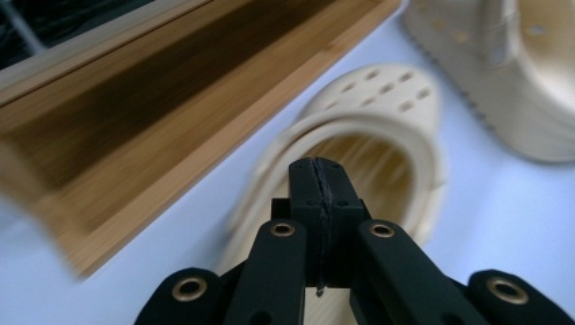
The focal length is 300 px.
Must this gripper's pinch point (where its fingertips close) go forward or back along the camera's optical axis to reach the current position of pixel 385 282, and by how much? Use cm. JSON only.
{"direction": "back", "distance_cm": 5.6}

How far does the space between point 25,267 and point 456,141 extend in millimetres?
347

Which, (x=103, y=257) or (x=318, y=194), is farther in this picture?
(x=103, y=257)

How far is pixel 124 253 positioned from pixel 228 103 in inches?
6.12

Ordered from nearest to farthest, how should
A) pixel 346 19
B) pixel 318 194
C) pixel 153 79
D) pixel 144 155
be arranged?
pixel 318 194 < pixel 144 155 < pixel 153 79 < pixel 346 19

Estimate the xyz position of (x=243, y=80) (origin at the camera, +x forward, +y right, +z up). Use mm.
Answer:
(303, -46, 85)

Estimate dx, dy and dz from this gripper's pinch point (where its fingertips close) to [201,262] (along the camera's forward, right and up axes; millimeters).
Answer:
(87, -69, -61)

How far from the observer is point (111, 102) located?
0.931 feet

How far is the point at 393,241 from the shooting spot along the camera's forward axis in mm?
68

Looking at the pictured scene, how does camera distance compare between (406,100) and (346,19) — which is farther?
(346,19)

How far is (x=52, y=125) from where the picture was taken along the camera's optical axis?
10.44 inches

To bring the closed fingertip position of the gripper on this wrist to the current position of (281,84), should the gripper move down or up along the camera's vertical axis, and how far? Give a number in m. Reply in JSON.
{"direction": "up", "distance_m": 0.086}

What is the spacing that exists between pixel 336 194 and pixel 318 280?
2.5 cm

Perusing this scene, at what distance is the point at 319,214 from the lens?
0.08 m

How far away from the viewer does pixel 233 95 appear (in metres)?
0.29

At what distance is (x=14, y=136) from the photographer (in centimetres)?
25.7

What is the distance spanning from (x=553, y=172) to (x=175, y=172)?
0.31 m

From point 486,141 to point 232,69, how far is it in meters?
0.26

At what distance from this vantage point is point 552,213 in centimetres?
22.1

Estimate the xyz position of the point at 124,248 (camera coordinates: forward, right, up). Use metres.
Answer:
(0.205, -0.115, -0.060)

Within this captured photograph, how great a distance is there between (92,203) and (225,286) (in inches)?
8.24

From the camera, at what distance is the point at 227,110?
27.8 cm

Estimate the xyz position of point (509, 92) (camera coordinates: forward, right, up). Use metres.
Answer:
(0.248, 0.188, 0.060)

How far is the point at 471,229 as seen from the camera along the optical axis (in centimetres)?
21.5

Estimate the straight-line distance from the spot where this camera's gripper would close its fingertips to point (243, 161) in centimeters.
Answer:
14.4

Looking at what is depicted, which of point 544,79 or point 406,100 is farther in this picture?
point 544,79

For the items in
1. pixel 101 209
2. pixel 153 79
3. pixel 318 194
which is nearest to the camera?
pixel 318 194
